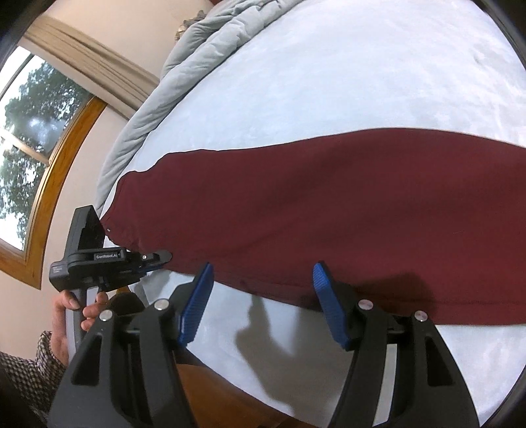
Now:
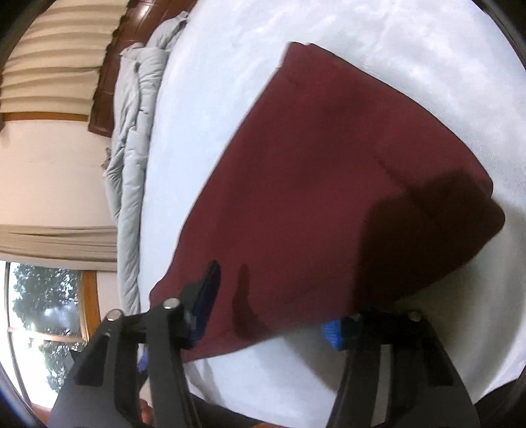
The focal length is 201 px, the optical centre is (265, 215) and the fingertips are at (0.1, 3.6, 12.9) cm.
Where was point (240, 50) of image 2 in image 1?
[485, 72]
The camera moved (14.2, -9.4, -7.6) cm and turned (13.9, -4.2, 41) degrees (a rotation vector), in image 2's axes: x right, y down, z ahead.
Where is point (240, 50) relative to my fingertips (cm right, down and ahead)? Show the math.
Match in image 1: (485, 72)
Lens distortion: too large to triangulate
Depth ≈ 19.0 cm
Right of the camera ≈ -3.2 cm
Down from the camera ≈ -21.0 cm
Offset = (right, down, depth) - fingertips = (-3.2, -21.0, 19.0) - (0.1, 3.6, 12.9) = (-3.3, -24.6, 6.1) cm
Between the fingers? no
